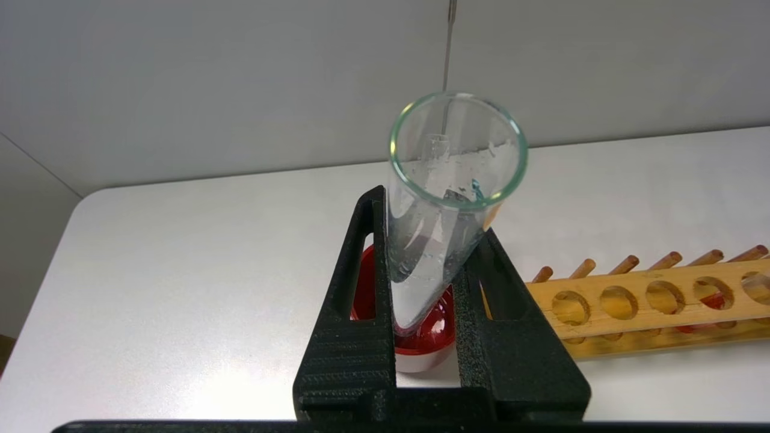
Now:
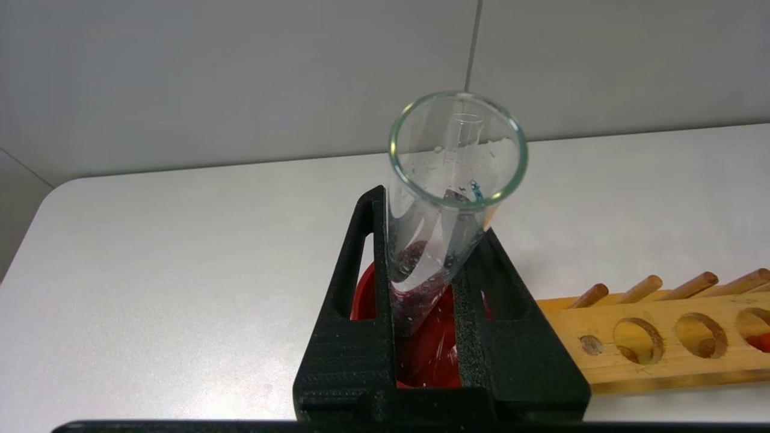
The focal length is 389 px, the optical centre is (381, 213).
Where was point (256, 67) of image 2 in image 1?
[263, 93]
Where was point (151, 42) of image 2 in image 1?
[176, 74]
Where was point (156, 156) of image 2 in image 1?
[174, 169]
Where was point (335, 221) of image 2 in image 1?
[332, 223]
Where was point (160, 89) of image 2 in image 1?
[181, 112]
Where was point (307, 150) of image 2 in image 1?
[307, 161]
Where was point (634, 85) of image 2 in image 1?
[586, 101]
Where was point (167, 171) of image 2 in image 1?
[183, 181]
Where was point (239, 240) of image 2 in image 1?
[249, 240]
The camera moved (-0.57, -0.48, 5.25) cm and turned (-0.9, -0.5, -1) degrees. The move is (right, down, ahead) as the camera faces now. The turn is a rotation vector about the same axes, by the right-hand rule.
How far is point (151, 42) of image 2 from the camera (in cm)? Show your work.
Same point in image 1: (176, 74)
Lens distortion: small
Without the rotation = (176, 74) rotated by (0.9, 0.5, 1) degrees = (182, 64)
Disparity in x = 182 − 151 = 31 px
Pixels from centre = 182 − 381 = -199 px
Depth = (focal length × move right − pixels from centre × move ahead) ÷ disparity = (389 × (-0.57) − (-199) × 5.25) ÷ 31 = (-221.73 − (-1044.75)) ÷ 31 = 823.02 ÷ 31 = 26.5 cm
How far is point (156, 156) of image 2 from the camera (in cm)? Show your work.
Same point in image 1: (174, 169)
Lens distortion: small
Without the rotation = (174, 169) rotated by (0.9, 0.5, 1) degrees = (179, 159)
Disparity in x = 179 − 156 = 23 px
Pixels from centre = 179 − 381 = -202 px
Depth = (focal length × move right − pixels from centre × move ahead) ÷ disparity = (389 × (-0.57) − (-202) × 5.25) ÷ 23 = (-221.73 − (-1060.5)) ÷ 23 = 838.77 ÷ 23 = 36.5 cm
